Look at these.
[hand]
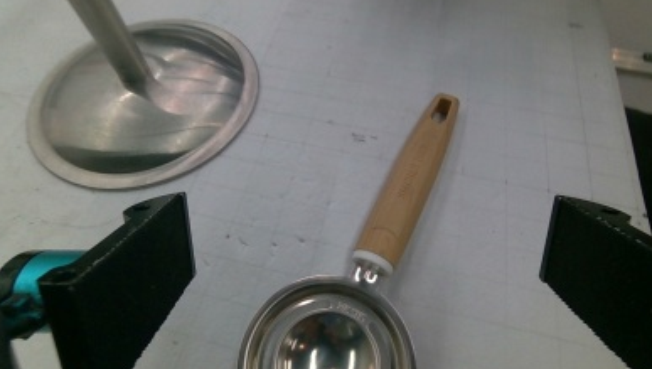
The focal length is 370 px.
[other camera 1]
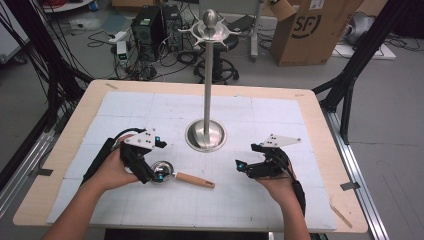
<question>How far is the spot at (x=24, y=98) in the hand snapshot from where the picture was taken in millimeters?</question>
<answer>246 mm</answer>
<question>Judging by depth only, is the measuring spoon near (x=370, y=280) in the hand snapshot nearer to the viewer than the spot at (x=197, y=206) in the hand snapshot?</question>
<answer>yes</answer>
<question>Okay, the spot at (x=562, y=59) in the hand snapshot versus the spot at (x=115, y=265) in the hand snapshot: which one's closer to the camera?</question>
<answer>the spot at (x=115, y=265) in the hand snapshot</answer>
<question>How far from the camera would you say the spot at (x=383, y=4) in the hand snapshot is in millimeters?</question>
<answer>293 mm</answer>
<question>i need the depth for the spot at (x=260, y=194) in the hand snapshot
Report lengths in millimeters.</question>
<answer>207 mm</answer>
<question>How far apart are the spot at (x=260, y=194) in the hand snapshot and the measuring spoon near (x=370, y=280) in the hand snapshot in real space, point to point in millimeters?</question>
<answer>78 mm</answer>
